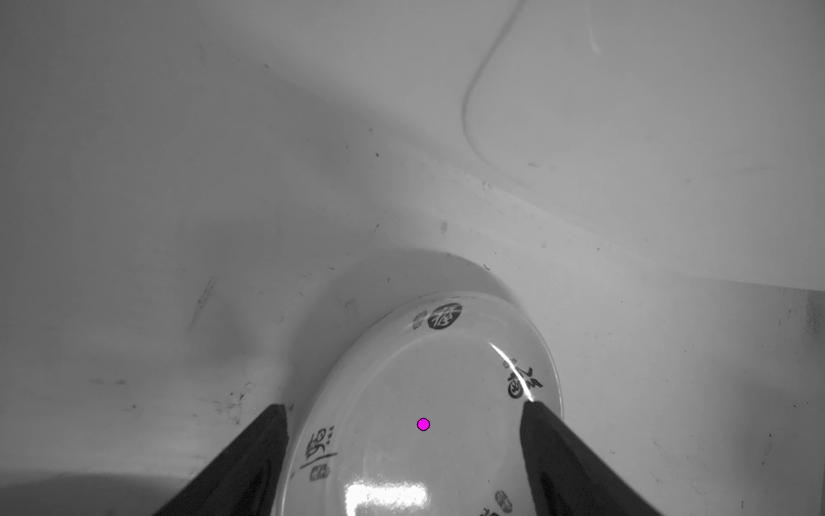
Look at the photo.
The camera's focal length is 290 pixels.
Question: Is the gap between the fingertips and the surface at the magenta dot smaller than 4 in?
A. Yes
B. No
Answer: A

